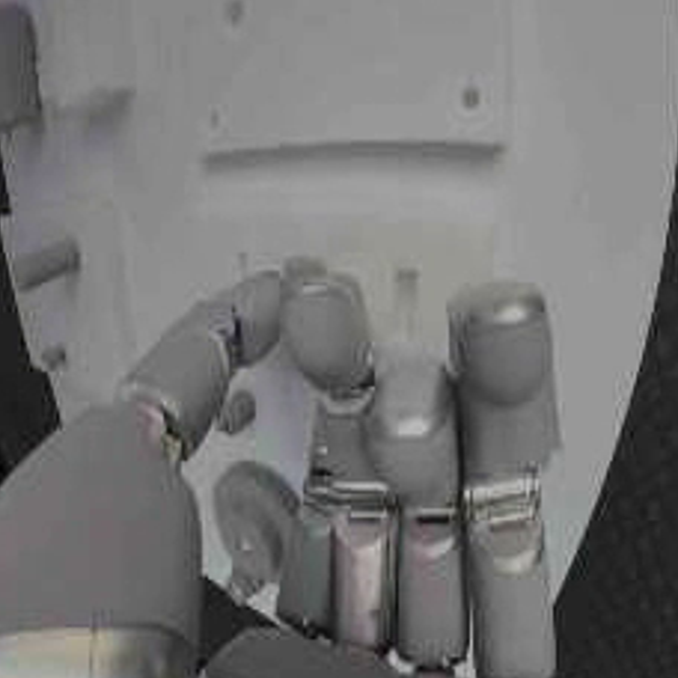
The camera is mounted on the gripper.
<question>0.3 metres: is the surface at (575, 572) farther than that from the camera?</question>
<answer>No</answer>
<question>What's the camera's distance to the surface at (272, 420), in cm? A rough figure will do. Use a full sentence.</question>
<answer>In camera coordinates, the surface at (272, 420) has a depth of 19 centimetres.</answer>
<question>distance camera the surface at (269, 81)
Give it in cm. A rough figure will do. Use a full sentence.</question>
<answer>From the lens, the surface at (269, 81) is about 13 centimetres away.</answer>
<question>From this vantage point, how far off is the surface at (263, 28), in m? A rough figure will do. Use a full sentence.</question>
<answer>The surface at (263, 28) appears at a camera distance of 0.13 metres.</answer>
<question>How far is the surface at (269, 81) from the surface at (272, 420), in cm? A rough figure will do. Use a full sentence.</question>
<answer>In the real scene, the surface at (269, 81) and the surface at (272, 420) are separated by 12 centimetres, point to point.</answer>
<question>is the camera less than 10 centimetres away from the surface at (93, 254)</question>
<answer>No</answer>
